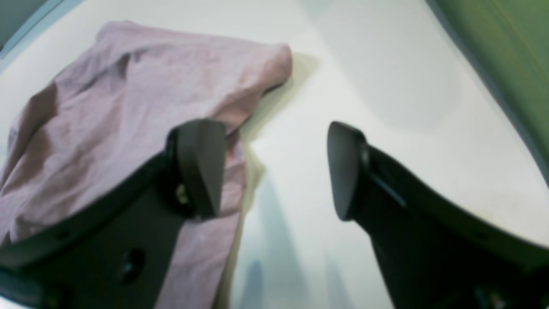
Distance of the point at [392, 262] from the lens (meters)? 0.073
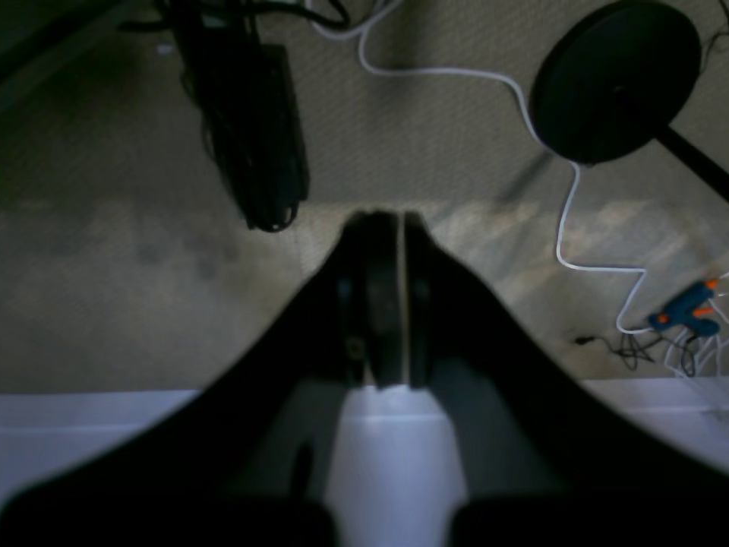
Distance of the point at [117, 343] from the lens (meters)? 0.946
